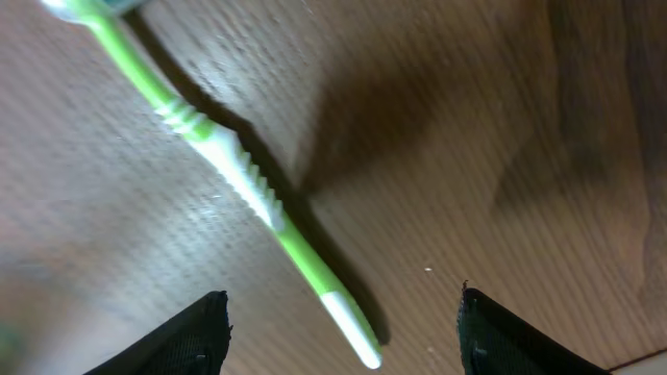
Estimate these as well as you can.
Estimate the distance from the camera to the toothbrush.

107 mm.

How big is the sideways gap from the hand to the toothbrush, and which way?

39 mm to the left.

